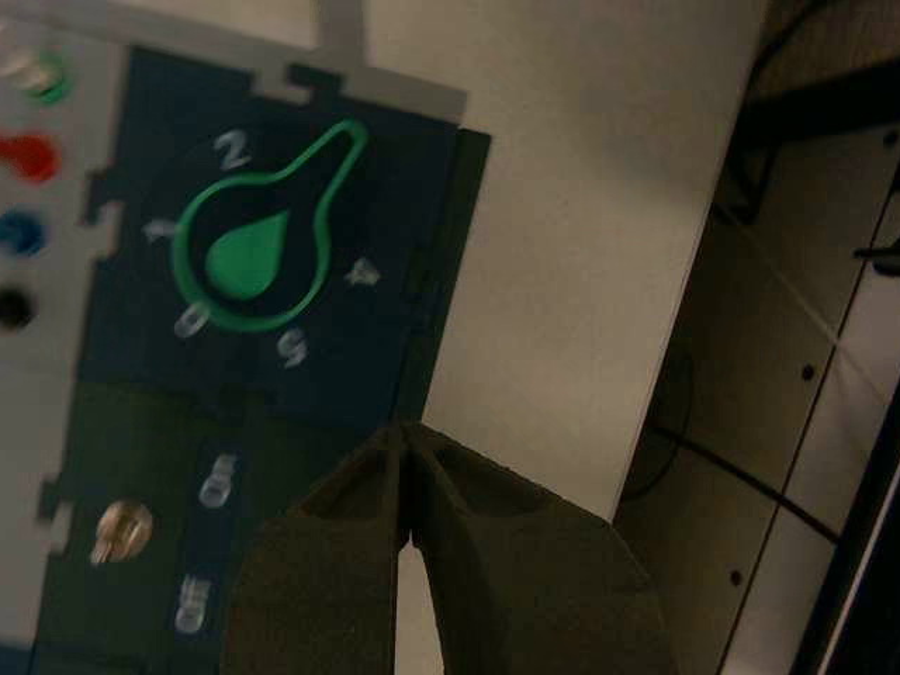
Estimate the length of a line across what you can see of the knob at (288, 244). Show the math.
Real span ≈ 4.1 cm
Endpoints: (254, 172), (314, 298)
Span in pixels = √((314 − 254)² + (298 − 172)²) = 140 px
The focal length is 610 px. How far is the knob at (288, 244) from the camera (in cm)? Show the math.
Depth = focal length × real span ÷ span in pixels = 610 × 4.1 ÷ 140 = 17.9 cm
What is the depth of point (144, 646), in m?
0.21
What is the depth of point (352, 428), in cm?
19.4
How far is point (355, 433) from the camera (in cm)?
19.5
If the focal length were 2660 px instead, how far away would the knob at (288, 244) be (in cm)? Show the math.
Depth = focal length × real span ÷ span in pixels = 2660 × 4.1 ÷ 140 = 77.9 cm
